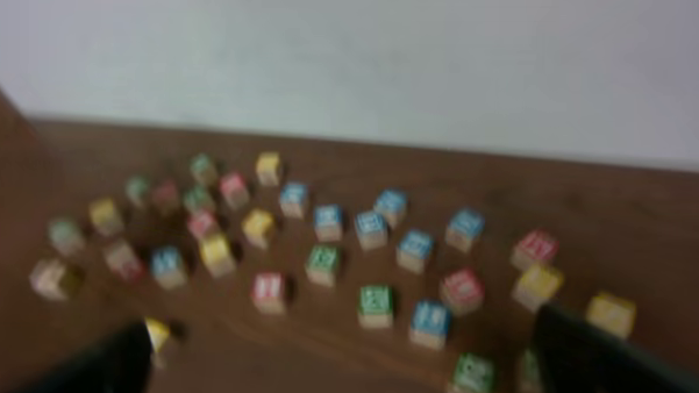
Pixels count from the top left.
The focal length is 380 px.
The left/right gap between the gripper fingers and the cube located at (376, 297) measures 44 millimeters right.
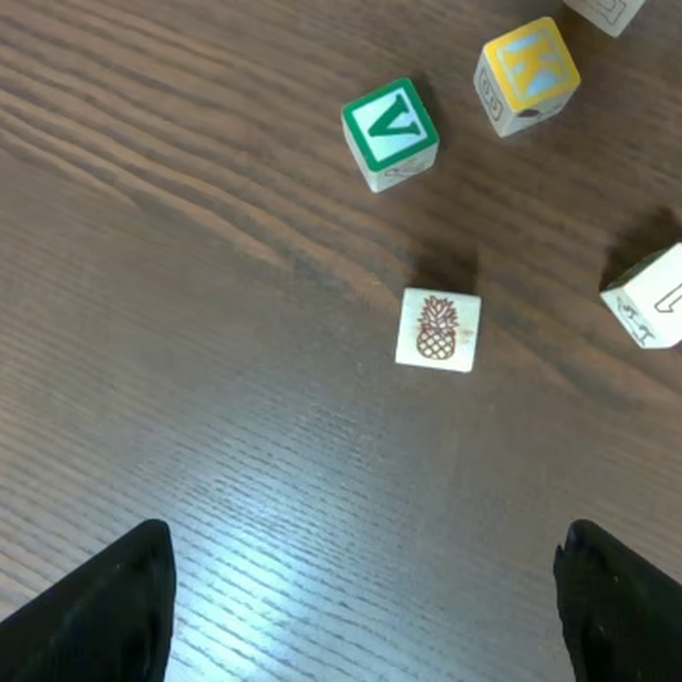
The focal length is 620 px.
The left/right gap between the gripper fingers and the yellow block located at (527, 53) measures 66 millimeters right.
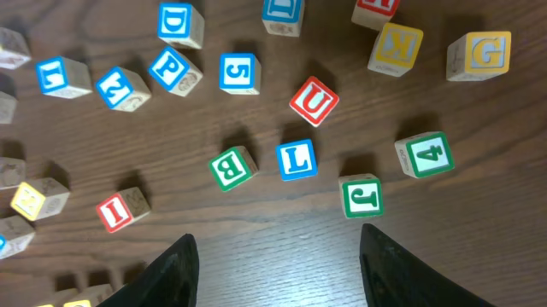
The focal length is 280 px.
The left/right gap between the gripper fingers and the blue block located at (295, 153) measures 19 millimeters right.
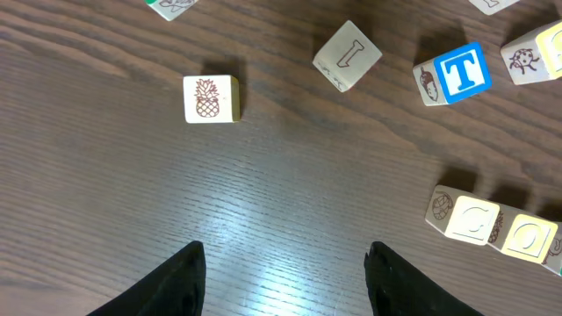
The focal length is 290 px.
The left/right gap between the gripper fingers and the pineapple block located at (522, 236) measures 161 millimeters right.
